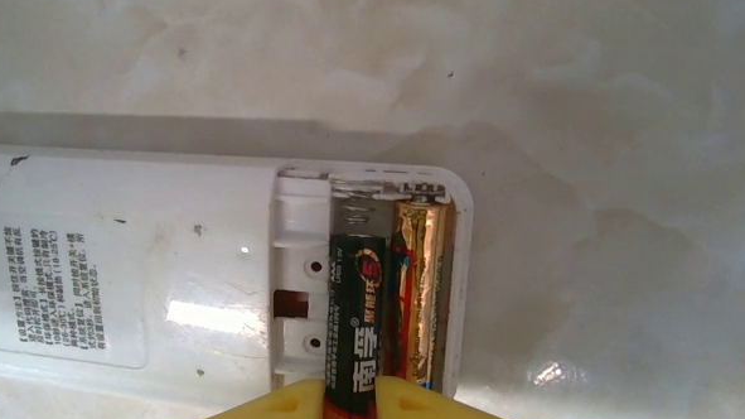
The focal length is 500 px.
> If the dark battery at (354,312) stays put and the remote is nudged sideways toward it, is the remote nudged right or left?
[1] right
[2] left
[1]
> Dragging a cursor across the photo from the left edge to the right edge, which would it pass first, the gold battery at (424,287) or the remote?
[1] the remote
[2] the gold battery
[1]
